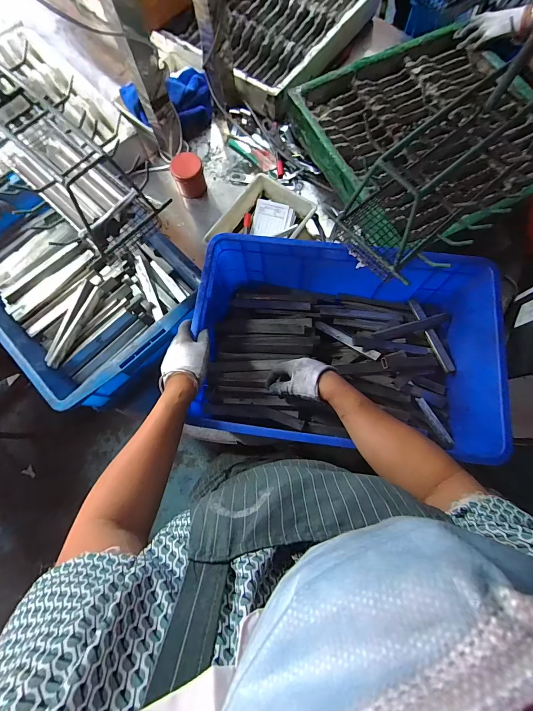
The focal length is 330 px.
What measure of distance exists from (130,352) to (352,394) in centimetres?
39.3

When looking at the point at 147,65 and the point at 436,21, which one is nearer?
the point at 147,65

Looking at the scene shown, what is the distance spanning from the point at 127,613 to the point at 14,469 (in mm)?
1482

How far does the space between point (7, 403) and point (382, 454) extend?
1.479m

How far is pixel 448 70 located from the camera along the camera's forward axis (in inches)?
31.79

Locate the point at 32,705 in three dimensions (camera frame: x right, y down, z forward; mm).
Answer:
(-108, 161, 157)

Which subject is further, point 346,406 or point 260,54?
point 260,54

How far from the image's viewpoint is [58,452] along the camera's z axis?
4.523ft

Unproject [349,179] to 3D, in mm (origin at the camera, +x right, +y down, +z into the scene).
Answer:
(196, -413, 745)

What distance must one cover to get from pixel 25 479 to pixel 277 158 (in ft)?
4.927

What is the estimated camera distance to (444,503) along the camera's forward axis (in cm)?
38.7

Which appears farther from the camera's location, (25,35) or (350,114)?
(25,35)

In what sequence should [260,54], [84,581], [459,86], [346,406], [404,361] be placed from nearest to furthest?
[84,581]
[346,406]
[404,361]
[459,86]
[260,54]

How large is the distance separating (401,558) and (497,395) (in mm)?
548

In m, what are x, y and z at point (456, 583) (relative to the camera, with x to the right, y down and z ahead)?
(0.038, 0.045, 0.066)

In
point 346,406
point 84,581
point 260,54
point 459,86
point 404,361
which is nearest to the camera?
point 84,581

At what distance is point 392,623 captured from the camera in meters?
0.069

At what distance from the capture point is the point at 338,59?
909mm

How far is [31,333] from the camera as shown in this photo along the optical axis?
666 mm

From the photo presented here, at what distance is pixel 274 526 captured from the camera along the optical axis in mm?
269

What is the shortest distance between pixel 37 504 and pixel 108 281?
114.3 cm

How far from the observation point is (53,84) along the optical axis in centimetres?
87.6

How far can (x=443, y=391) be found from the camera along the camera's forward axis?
657mm
